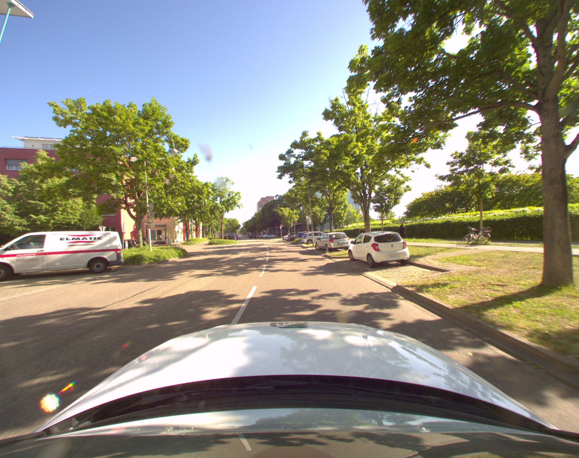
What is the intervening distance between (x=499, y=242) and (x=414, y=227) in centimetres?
1153

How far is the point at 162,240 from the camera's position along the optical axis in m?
44.7

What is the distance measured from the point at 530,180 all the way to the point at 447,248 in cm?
2749

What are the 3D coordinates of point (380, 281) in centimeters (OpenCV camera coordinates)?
(281, 159, 724)

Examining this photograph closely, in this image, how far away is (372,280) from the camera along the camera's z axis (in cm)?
741

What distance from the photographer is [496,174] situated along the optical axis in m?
12.8

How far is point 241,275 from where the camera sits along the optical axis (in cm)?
879

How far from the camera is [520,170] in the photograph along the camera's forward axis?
98.8 feet

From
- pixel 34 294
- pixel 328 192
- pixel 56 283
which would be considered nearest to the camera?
pixel 34 294

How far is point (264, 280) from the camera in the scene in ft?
25.3

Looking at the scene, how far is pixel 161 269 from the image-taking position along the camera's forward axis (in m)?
11.6

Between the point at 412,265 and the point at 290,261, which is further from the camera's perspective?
the point at 290,261

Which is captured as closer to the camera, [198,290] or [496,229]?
[198,290]

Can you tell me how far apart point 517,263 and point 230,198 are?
3423 cm

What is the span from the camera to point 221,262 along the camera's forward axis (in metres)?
13.4

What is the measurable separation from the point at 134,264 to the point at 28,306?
811 cm

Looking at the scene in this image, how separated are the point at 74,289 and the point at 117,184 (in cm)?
811

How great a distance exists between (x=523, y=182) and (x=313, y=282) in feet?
121

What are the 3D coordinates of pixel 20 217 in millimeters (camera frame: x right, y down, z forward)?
(-23047, -965, 19727)

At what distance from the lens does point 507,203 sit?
30.0 meters

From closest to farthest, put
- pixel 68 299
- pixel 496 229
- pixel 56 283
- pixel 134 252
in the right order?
pixel 68 299 < pixel 56 283 < pixel 134 252 < pixel 496 229

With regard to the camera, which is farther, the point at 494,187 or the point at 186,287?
the point at 494,187

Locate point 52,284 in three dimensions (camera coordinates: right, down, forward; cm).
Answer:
(-861, 200, 834)
